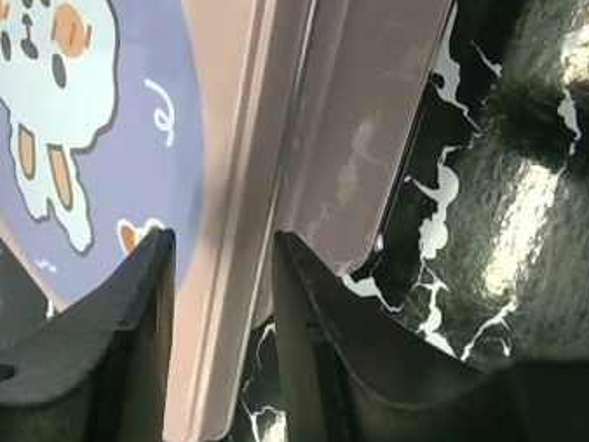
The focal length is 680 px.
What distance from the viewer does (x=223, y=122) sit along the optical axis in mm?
138

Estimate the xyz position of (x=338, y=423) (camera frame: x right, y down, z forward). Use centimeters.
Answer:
(0.4, 2.0, 7.0)

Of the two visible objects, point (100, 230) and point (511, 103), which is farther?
point (100, 230)

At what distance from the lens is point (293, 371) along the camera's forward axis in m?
0.111

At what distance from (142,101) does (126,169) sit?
2.2 cm

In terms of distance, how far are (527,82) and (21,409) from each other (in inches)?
5.84

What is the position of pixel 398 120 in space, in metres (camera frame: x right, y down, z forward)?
(0.028, -0.027, 0.185)

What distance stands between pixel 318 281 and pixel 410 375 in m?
0.039

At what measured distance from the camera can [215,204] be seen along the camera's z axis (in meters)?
0.150

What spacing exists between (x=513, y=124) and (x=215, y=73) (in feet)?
0.257

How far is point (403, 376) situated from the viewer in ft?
0.248

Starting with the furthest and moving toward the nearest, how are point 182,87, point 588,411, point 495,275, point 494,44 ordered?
point 495,275 > point 494,44 > point 182,87 > point 588,411

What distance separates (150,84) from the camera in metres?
0.152

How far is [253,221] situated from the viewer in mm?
152

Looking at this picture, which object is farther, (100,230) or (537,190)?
(100,230)

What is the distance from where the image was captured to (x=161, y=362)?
126 millimetres

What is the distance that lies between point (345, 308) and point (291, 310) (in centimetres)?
1.5

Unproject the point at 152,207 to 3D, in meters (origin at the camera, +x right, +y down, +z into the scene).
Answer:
(-0.035, -0.003, 0.168)

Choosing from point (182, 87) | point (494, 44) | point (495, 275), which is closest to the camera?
point (182, 87)

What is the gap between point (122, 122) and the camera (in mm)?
166

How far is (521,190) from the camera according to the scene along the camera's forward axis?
175mm

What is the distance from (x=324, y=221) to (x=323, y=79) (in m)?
0.045

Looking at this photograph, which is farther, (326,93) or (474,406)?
(326,93)
